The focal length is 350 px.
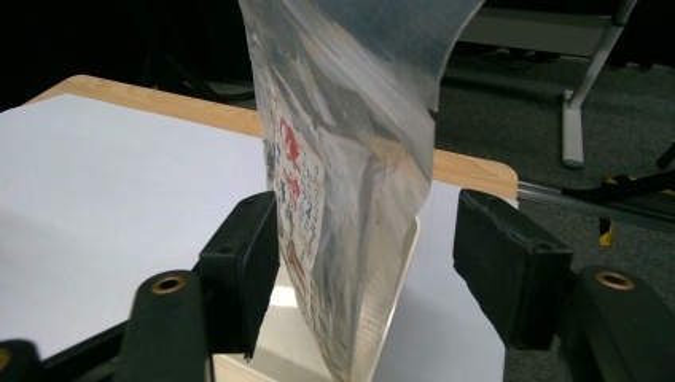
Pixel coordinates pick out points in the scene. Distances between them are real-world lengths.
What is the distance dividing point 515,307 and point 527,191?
4.392 ft

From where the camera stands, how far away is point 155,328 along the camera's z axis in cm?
5.4

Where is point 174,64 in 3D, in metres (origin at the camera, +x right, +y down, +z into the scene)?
(-0.713, -0.555, 1.510)

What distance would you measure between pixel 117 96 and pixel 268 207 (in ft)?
2.10

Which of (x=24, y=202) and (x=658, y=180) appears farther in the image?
(x=658, y=180)

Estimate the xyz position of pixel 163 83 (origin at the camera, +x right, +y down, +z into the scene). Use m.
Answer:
(-0.786, -0.486, 1.559)

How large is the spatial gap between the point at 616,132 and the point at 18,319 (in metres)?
1.92

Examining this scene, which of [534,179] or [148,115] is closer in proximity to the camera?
[148,115]

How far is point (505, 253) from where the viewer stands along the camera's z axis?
0.252 feet

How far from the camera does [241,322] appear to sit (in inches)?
2.77

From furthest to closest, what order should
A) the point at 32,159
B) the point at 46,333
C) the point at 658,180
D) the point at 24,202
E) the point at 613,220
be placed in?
1. the point at 613,220
2. the point at 658,180
3. the point at 32,159
4. the point at 24,202
5. the point at 46,333

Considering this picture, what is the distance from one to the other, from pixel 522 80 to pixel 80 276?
77.48 inches

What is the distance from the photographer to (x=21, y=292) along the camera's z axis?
1.102 feet

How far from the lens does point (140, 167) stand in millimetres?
450

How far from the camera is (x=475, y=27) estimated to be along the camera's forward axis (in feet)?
5.00

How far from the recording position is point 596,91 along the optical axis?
167.1 centimetres

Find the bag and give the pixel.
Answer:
(343, 120)

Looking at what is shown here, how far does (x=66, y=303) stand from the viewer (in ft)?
1.07
